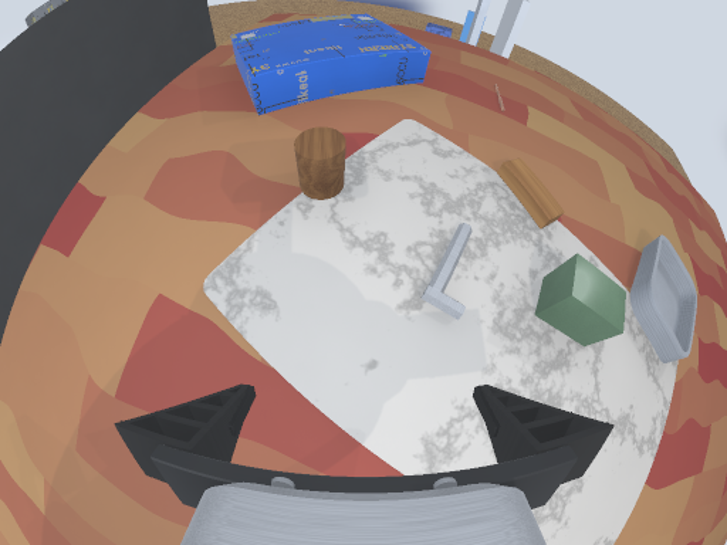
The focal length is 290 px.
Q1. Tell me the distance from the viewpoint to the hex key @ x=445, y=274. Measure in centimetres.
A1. Roughly 15.1 centimetres from the viewpoint.

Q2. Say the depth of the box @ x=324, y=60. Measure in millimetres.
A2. Estimated at 188 millimetres.

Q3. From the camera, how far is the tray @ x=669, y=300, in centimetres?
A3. 16.8 centimetres from the camera.

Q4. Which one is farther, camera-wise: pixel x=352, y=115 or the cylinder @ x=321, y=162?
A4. I think pixel x=352, y=115.

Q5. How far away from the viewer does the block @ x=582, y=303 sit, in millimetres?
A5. Somewhere near 120 millimetres.

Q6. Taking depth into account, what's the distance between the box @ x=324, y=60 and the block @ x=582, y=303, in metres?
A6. Somewhere around 0.248 metres.

